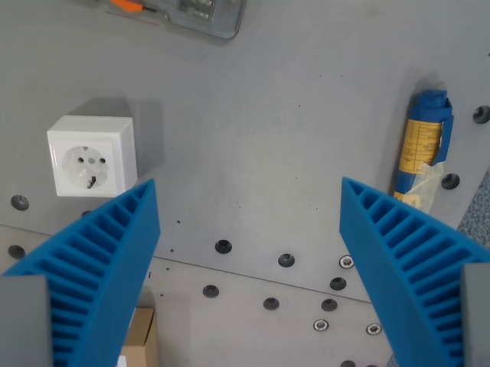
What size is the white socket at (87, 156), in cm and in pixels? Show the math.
Real size ≈ 7.2 cm
Opposite edges: (51, 156), (135, 156)
Size in the image = 135 - 51 = 84 px
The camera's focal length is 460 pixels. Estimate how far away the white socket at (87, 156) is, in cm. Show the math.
Depth = focal length * real size / size in the image = 460 * 7.2 / 84 = 39.4 cm
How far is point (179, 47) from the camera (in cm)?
40.5
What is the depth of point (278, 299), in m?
0.524
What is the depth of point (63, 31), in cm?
40.0
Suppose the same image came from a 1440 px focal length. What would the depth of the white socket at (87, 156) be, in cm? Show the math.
Depth = focal length * real size / size in the image = 1440 * 7.2 / 84 = 123.4 cm
